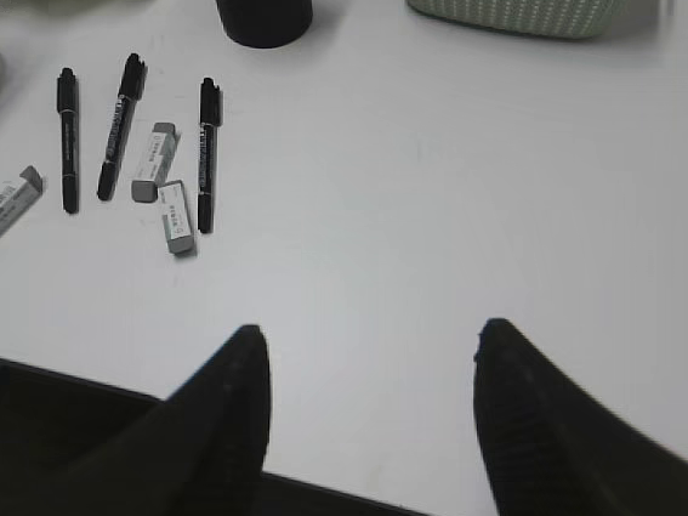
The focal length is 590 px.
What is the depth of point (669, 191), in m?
0.394
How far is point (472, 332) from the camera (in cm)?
34.6
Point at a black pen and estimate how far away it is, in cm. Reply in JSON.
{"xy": [129, 92], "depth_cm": 44.6}
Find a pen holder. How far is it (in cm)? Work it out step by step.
Position in the image: (266, 12)
Opposite edges: (220, 12), (312, 12)
Size in pixels = 312 − 220 = 92 px
Actual size ≈ 7.2 cm
Depth = focal length × actual size ÷ size in pixels = 590 × 7.2 ÷ 92 = 46.2 cm
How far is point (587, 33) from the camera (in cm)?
46.3
